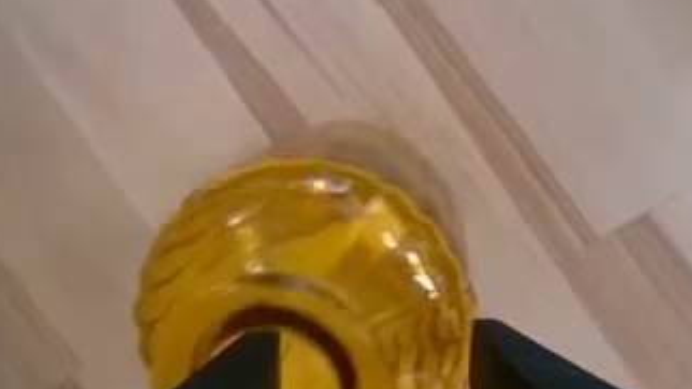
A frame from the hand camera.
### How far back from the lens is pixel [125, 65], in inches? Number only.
7.5

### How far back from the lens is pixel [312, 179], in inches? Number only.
4.4

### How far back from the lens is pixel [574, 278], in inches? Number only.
7.3

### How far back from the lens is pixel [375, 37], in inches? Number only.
7.1

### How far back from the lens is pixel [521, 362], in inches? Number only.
3.5

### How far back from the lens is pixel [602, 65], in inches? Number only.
6.9

